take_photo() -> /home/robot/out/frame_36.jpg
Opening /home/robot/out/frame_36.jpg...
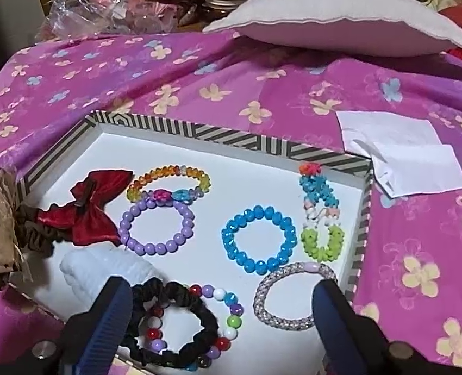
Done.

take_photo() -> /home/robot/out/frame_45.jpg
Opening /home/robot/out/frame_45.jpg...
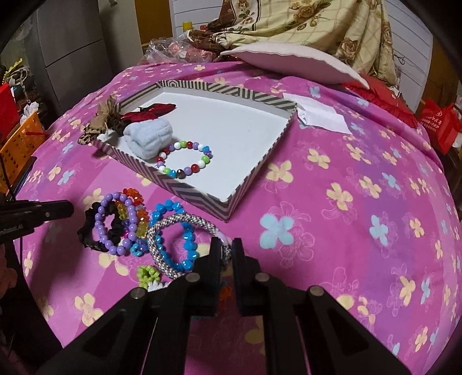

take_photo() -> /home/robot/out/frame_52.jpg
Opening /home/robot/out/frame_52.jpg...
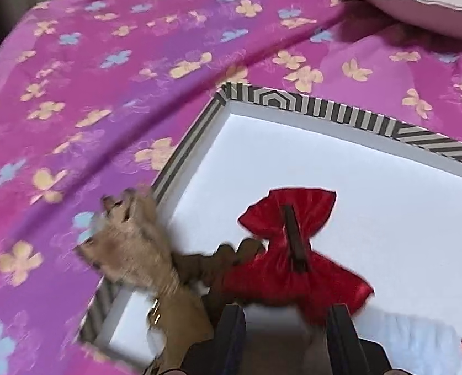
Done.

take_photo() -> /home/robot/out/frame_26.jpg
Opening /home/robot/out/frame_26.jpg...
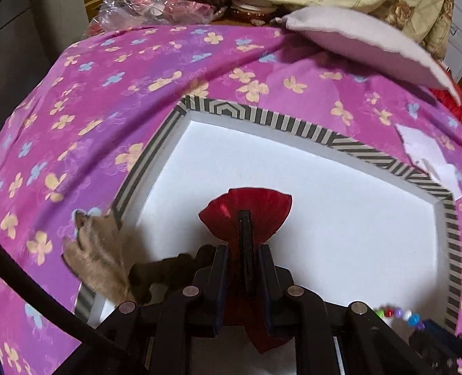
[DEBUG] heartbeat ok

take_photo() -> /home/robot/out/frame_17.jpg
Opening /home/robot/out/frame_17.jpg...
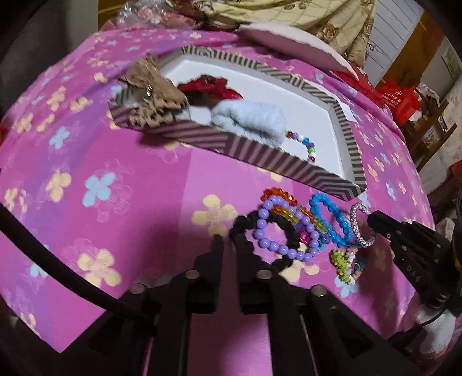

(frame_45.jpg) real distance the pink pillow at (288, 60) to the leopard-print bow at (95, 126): 0.48m
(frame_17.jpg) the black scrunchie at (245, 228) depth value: 0.16m
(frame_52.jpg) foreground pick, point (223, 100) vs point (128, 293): point (128, 293)
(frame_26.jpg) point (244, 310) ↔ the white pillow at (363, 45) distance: 0.38m
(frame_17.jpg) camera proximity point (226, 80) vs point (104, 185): point (104, 185)
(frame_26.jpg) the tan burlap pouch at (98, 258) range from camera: 0.09m
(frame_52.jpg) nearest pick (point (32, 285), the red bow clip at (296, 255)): the red bow clip at (296, 255)
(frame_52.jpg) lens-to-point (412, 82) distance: 0.33m
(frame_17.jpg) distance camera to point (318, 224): 0.17m
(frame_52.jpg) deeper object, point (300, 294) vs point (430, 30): point (430, 30)
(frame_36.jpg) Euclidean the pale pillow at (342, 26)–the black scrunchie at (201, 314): 0.41m
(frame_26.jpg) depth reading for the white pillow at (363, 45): 0.23m
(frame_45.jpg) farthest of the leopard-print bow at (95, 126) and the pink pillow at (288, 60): the pink pillow
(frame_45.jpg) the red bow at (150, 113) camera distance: 0.25m
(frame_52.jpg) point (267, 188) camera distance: 0.25m
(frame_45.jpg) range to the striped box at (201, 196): 0.15m
